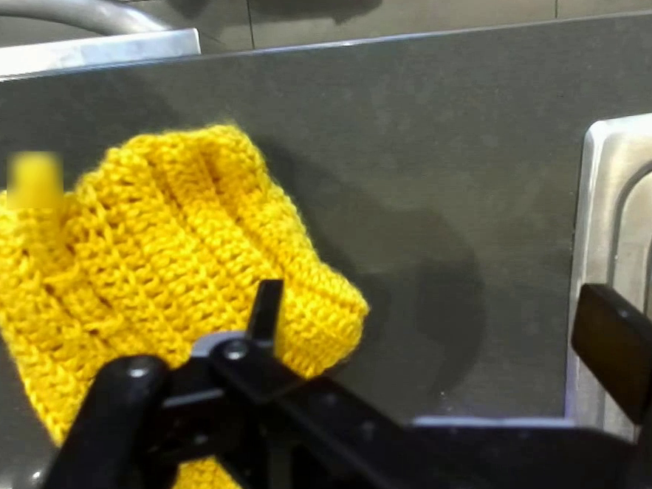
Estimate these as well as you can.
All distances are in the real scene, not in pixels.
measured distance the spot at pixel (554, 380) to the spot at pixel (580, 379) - 0.6in.
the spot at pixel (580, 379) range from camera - 12.7in.
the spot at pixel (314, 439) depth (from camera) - 3.3in.
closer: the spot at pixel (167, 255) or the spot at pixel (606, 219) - The spot at pixel (167, 255).
